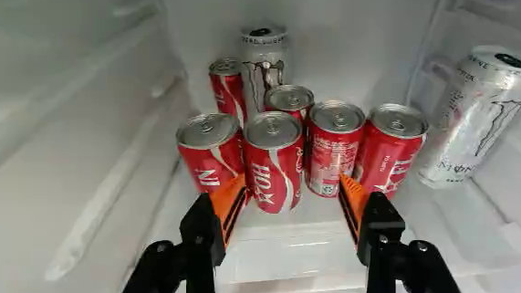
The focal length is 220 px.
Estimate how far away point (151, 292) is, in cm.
9.6
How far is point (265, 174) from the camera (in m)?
0.201
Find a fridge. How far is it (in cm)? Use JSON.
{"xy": [105, 43], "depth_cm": 18.4}
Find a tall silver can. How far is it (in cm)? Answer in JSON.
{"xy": [265, 43], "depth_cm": 24.5}
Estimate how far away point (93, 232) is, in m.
0.159
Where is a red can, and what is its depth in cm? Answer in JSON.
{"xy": [211, 138], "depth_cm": 19.0}
